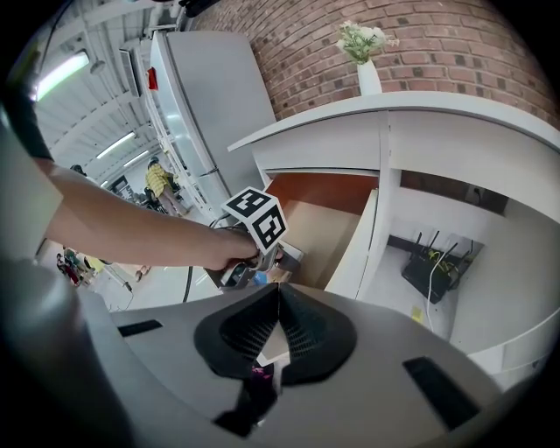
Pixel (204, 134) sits 50.4 centimetres from the camera.
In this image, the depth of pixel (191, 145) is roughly 51.8 centimetres.
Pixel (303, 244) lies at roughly 34.4 centimetres from the camera.
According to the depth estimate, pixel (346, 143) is 16.4 centimetres from the camera.
